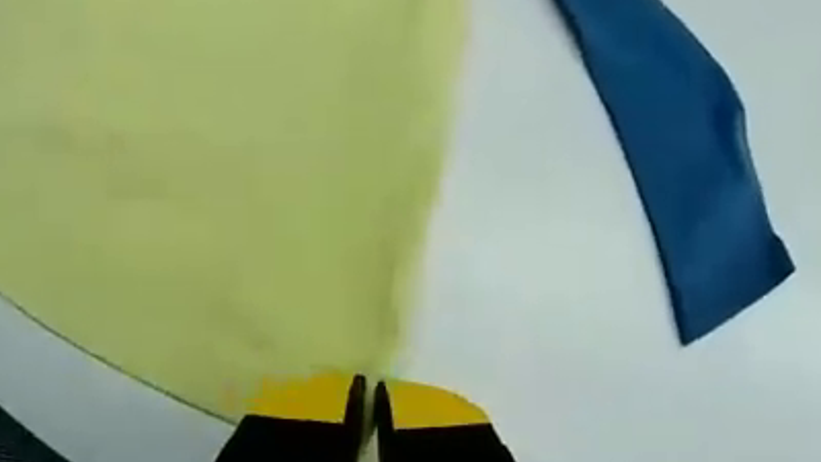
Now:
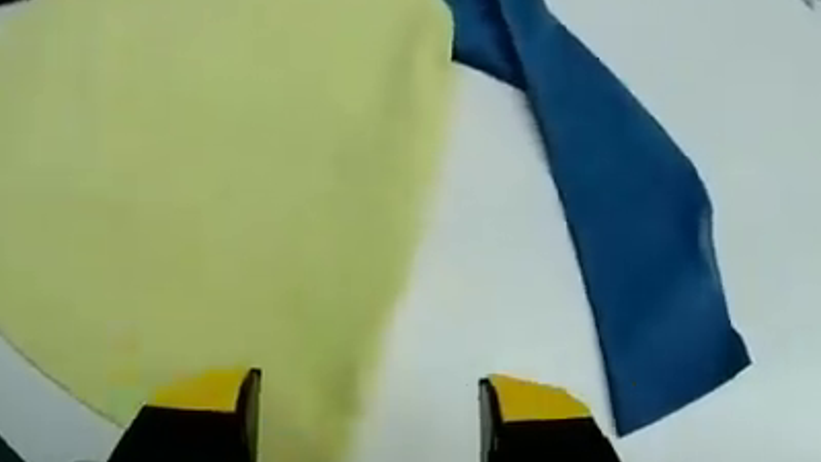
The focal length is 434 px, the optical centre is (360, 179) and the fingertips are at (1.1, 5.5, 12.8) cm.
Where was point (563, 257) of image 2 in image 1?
[609, 157]
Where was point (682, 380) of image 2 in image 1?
[734, 287]
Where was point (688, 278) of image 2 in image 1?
[729, 181]
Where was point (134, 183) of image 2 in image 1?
[140, 118]
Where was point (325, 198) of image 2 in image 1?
[350, 109]
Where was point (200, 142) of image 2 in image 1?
[208, 65]
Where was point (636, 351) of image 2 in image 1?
[691, 257]
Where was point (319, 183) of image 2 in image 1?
[341, 95]
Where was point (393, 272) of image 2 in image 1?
[425, 176]
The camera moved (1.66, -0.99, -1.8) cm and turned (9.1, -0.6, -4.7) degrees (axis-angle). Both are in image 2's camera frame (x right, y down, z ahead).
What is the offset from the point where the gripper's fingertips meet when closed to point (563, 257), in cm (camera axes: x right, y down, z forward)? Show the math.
In image 1: (609, 157)
Lens distortion: too large to triangulate
Depth by eye: about 18.2 cm
Right of the camera: about 9.3 cm
Down from the camera: about 3.6 cm
Offset = (right, down, depth) - fingertips = (9.3, 3.6, 18.2) - (1.1, 5.5, 12.8) = (8.2, -1.9, 5.4) cm
Between the fingers? no
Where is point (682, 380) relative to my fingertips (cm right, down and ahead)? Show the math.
In image 1: (734, 287)
Lens distortion: too large to triangulate
Depth by eye: about 14.4 cm
Right of the camera: about 14.9 cm
Down from the camera: about 9.4 cm
Offset = (right, down, depth) - fingertips = (14.9, 9.4, 14.4) - (1.1, 5.5, 12.8) = (13.8, 3.9, 1.6) cm
Between the fingers? no
